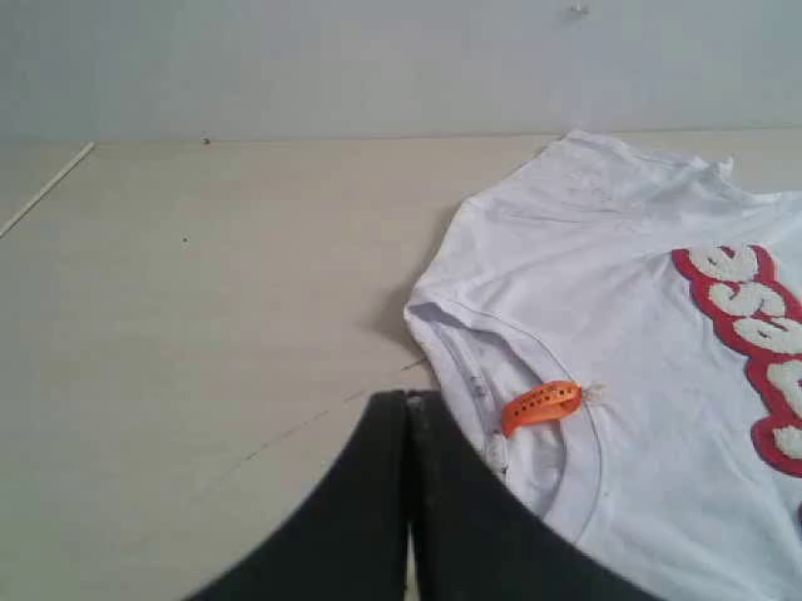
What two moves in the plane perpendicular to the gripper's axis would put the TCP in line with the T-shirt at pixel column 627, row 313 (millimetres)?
149 millimetres right and 97 millimetres down
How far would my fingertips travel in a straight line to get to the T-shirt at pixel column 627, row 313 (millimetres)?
325 millimetres
